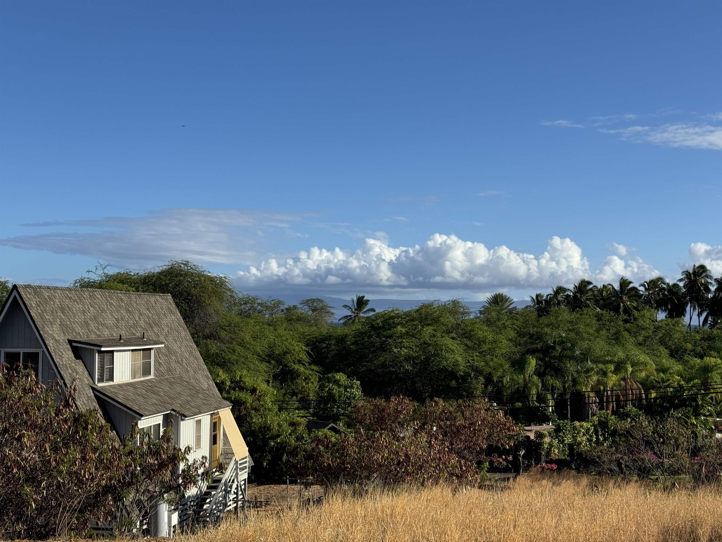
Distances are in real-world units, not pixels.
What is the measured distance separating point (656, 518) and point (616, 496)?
2.98 metres

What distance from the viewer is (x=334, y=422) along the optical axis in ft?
136

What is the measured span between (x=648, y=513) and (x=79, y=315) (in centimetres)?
1862

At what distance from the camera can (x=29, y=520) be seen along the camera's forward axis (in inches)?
445

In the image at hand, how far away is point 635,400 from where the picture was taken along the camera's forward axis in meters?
40.5

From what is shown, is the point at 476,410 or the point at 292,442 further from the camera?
the point at 292,442

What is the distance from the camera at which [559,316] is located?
60.8m

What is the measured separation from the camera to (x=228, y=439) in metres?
27.9

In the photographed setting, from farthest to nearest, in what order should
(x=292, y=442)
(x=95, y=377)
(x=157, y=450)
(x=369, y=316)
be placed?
(x=369, y=316) → (x=292, y=442) → (x=95, y=377) → (x=157, y=450)

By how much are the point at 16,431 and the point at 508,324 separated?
50389 millimetres

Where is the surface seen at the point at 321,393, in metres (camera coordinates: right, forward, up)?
(-2.64, 42.84, -8.16)

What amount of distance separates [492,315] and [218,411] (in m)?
39.9

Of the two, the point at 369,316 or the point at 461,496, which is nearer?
the point at 461,496

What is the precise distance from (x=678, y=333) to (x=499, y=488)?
4985cm

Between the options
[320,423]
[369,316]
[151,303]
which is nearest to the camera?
[151,303]

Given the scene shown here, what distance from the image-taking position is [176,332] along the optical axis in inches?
1085

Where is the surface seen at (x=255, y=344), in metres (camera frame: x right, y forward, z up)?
(-8.17, 49.62, -5.63)

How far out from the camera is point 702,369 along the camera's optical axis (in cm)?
4459

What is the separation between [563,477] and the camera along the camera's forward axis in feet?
91.7

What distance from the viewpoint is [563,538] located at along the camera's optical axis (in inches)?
380

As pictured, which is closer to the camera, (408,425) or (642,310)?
(408,425)

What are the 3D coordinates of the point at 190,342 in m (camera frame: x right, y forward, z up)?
(-7.51, 28.28, -3.12)

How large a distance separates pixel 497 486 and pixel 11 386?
1433cm
